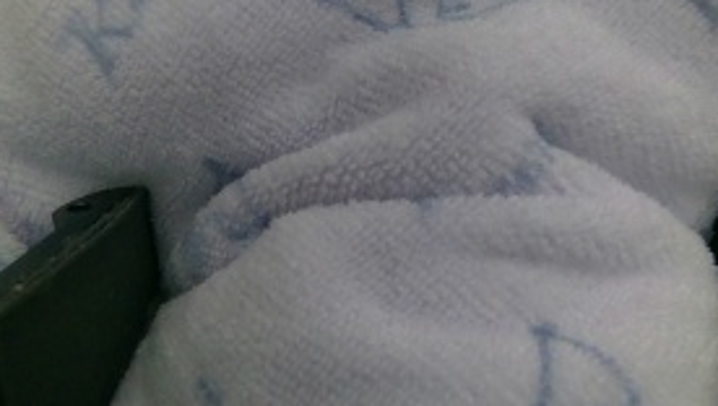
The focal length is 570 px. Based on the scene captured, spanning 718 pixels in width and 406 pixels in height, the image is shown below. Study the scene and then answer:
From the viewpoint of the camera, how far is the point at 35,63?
0.270 ft

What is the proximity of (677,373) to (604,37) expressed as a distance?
0.045 meters

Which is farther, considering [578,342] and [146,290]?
[146,290]

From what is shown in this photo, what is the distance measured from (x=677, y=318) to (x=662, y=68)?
0.034m

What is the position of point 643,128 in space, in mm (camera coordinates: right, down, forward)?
(39, -10, 75)

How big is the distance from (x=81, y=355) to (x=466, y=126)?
5.7 cm

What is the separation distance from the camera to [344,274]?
72 mm

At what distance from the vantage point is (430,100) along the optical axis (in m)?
0.075

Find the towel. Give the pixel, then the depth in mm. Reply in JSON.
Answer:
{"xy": [433, 126], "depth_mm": 73}

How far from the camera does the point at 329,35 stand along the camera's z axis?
0.264 ft

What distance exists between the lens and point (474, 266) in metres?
0.071

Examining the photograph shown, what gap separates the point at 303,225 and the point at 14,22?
0.053 meters

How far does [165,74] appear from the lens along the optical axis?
3.18 inches

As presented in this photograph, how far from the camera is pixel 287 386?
0.227ft

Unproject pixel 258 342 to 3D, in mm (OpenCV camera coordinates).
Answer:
(-12, 17, 72)

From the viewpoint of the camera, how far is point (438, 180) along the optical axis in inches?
2.90
